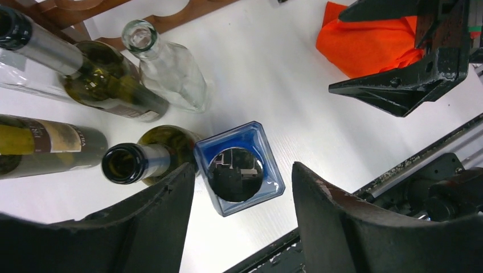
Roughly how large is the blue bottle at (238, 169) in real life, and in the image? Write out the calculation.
Physical span ~ 5.8 cm
Edge pixels: (225, 132), (252, 205)
Apparent span = sqrt((252 - 225)**2 + (205 - 132)**2) = 78 px
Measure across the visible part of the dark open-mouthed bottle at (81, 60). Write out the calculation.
Physical span ~ 6.3 cm
Edge pixels: (69, 95), (89, 40)
Apparent span = sqrt((89 - 69)**2 + (95 - 40)**2) = 59 px
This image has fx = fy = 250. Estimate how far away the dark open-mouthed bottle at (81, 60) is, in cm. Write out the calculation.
Depth = focal length * physical span / apparent span = 250 * 6.3 / 59 = 26.7 cm
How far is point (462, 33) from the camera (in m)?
0.160
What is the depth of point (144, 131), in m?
0.452
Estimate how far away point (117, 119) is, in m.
0.451
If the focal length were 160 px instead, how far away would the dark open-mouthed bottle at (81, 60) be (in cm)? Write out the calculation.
Depth = focal length * physical span / apparent span = 160 * 6.3 / 59 = 17.1 cm
